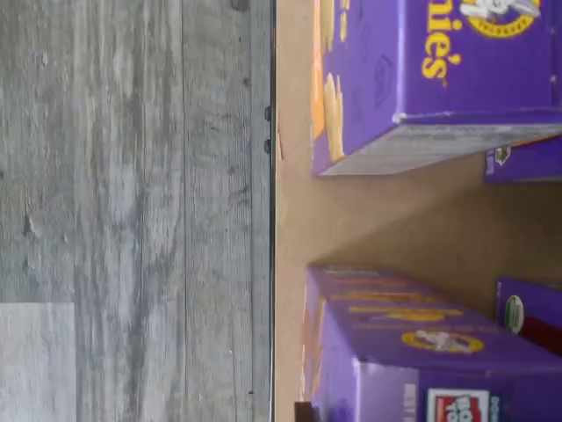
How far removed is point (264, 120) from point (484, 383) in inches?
11.28

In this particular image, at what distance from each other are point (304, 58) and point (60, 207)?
0.649 ft

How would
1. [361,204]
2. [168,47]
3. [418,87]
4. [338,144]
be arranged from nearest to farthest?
[418,87]
[338,144]
[361,204]
[168,47]

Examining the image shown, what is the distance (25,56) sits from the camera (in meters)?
0.366

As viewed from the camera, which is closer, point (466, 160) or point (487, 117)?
point (487, 117)

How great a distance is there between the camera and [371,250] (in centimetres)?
31.1

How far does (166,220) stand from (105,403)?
0.444 ft

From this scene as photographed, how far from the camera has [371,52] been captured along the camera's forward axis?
132 mm

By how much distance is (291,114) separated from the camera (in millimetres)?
308

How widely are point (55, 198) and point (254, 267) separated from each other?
145mm

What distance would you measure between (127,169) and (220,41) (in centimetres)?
11.0

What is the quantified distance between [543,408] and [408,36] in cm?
8.4

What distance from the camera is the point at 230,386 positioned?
0.379 m

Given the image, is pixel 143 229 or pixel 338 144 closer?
pixel 338 144

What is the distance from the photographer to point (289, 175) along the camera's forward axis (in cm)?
30.9

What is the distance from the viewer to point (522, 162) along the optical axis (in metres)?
0.268

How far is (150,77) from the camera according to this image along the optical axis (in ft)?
1.216

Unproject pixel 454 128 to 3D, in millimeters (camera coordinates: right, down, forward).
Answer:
(36, -20, 117)

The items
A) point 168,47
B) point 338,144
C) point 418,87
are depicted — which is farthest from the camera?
point 168,47

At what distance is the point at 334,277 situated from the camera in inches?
10.02

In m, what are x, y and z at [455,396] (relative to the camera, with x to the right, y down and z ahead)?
(0.036, 0.038, 0.117)

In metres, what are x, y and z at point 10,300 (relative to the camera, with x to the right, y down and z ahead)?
(-0.192, 0.055, 0.369)

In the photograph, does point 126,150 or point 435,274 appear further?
point 126,150
